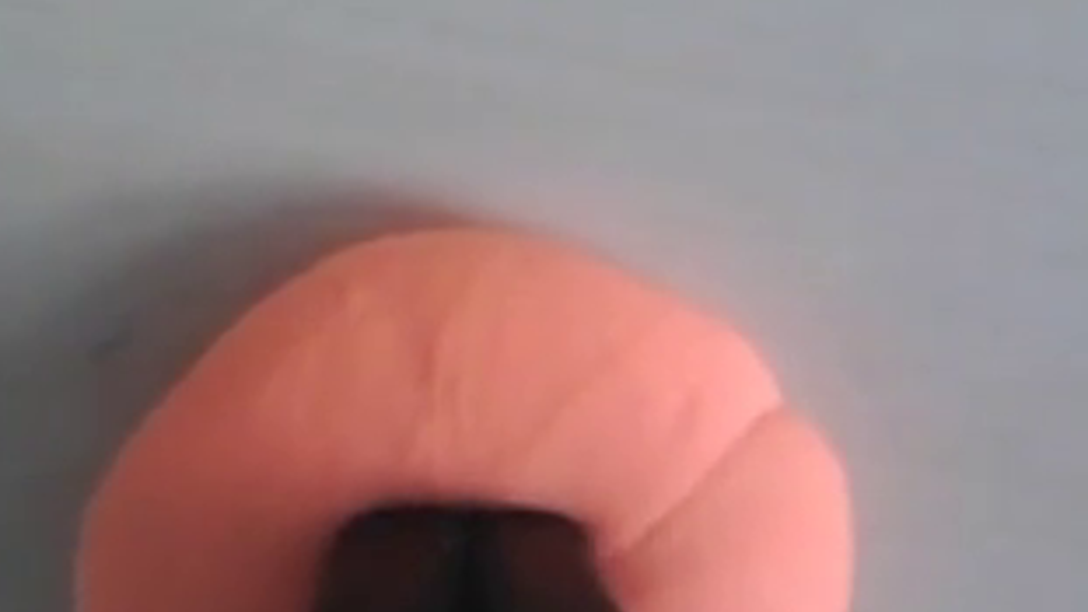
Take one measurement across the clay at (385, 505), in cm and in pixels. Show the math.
Actual size ≈ 5.1 cm
Edge pixels: (87, 509), (850, 500)
Size in pixels = √((850 − 87)² + (509 − 500)²) = 763 px
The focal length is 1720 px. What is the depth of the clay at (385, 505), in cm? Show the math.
Distance from the camera = focal length × actual size ÷ size in pixels = 1720 × 5.1 ÷ 763 = 11.5 cm
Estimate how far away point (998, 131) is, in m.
0.115
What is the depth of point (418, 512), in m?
0.111
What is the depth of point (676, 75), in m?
0.114
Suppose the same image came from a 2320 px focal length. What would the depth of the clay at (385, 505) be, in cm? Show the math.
Distance from the camera = focal length × actual size ÷ size in pixels = 2320 × 5.1 ÷ 763 = 15.5 cm
